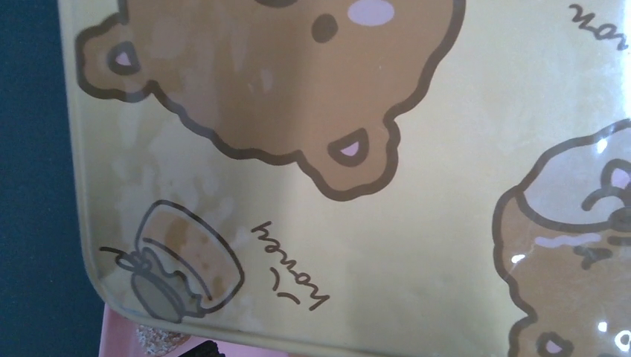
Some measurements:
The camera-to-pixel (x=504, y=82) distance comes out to 6.4 cm.
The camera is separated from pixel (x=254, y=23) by 7.0 cm.
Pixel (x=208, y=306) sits 8.3 cm from the camera.
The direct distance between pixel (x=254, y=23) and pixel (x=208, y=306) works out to 6.9 cm.
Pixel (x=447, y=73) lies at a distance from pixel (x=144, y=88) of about 6.8 cm.
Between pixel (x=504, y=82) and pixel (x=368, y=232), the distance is 4.1 cm.
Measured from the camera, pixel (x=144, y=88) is 7.7 cm away.
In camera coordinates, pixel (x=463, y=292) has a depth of 6.7 cm.
